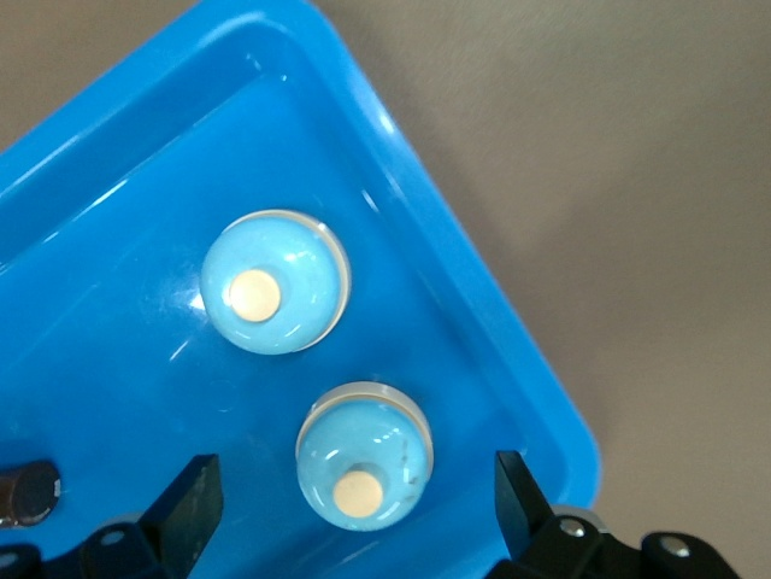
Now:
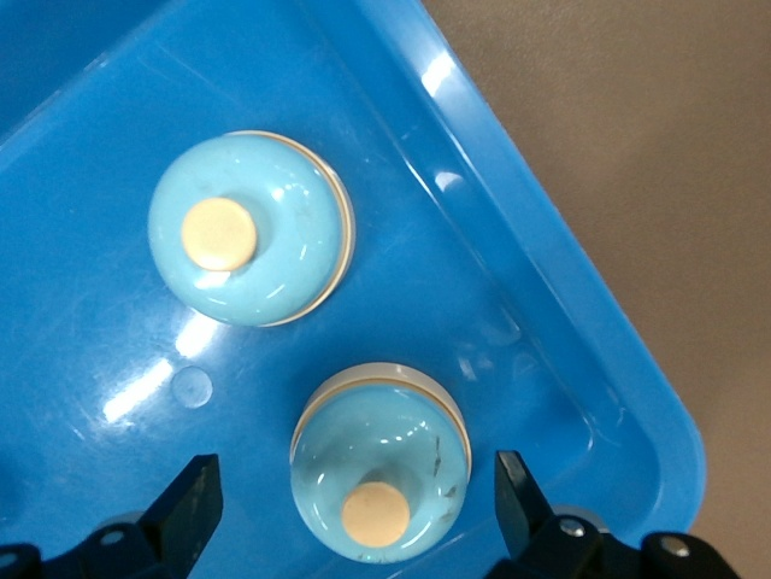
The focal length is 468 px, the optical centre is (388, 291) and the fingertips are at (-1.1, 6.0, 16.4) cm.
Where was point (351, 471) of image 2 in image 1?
[341, 462]
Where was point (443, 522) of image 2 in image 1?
[408, 502]
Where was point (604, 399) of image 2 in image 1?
[529, 416]
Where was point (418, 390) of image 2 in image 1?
[393, 404]
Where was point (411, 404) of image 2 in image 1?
[387, 415]
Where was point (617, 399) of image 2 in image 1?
[537, 417]
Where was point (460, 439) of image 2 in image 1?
[423, 442]
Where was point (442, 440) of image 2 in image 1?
[409, 442]
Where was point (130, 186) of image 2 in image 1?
[183, 242]
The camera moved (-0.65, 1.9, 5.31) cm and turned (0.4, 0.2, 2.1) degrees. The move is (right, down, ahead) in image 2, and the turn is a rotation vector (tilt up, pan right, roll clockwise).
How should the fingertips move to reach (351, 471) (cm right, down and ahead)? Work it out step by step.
Match in image 1: (341, 462)
Lens distortion: small
With the camera's turn undone = (341, 462) rotated by (-0.4, -0.2, -2.1) degrees = (346, 467)
Shift in x = 346 - 351 = -5 px, too small to triangulate
Depth by eye ≈ 13.9 cm
Right of the camera = (x - centre x) * depth / focal length = (351 - 388) * 13.9 / 468 = -1.1 cm
Down from the camera = (y - centre y) * depth / focal length = (471 - 291) * 13.9 / 468 = 5.3 cm
Offset = (right, down, depth) - fingertips = (-1.1, 5.3, 13.9) - (-1.1, 6.0, 16.4) = (0.0, -0.7, -2.5) cm
Between the fingers? yes
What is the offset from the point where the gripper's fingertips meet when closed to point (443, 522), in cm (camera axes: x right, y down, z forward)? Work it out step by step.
Match in image 1: (408, 502)
Lens distortion: small
With the camera's turn undone = (408, 502) rotated by (-0.4, -0.2, -2.1) degrees = (414, 505)
Shift in x = 414 - 443 = -29 px
Pixels from centre = 414 - 388 = 26 px
Depth = (focal length * move right - pixels from centre * move ahead) / shift = (468 * (-0.65) - 26 * 5.31) / (-29) = (-304.2 - 138.06) / (-29) = -442.26 / (-29) = 15.3 cm
Right of the camera = (x - centre x) * depth / focal length = (443 - 388) * 15.3 / 468 = 1.8 cm
Down from the camera = (y - centre y) * depth / focal length = (522 - 291) * 15.3 / 468 = 7.6 cm
Offset = (right, down, depth) - fingertips = (1.8, 7.6, 15.3) - (-1.1, 6.0, 16.4) = (2.9, 1.6, -1.1) cm
Between the fingers? maybe
